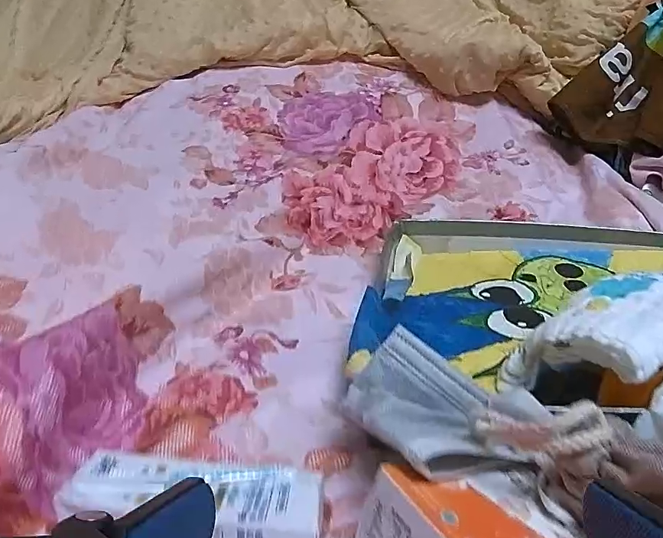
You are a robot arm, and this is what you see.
Question: which one is more distant the folded grey cloth @ x=416, y=400 or the pink floral cover @ x=102, y=278
Answer: The pink floral cover.

Question: which one is more distant the shallow grey box @ x=546, y=236 or the white carton @ x=232, y=507
Answer: The shallow grey box.

Question: which one is more distant the cartoon cloth @ x=469, y=293 or the rolled white towel @ x=630, y=324
Answer: The cartoon cloth.

Question: which one is more distant point x=140, y=412 or point x=610, y=506
Answer: Point x=140, y=412.

Question: which one is more distant point x=560, y=396 or point x=300, y=130
Answer: Point x=300, y=130.

Question: which one is more distant point x=281, y=102 or point x=374, y=526
Answer: Point x=281, y=102.

